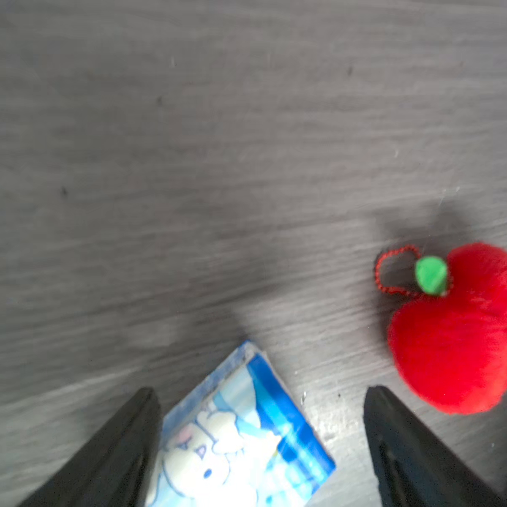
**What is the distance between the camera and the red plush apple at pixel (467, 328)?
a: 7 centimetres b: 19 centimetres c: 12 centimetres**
c

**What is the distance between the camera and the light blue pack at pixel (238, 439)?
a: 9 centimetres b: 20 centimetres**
a

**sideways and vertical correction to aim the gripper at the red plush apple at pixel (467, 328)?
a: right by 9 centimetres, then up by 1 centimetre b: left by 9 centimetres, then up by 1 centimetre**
a

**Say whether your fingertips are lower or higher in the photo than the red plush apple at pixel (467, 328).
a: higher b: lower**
b

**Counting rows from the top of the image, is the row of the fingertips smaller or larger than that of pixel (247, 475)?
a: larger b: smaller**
b

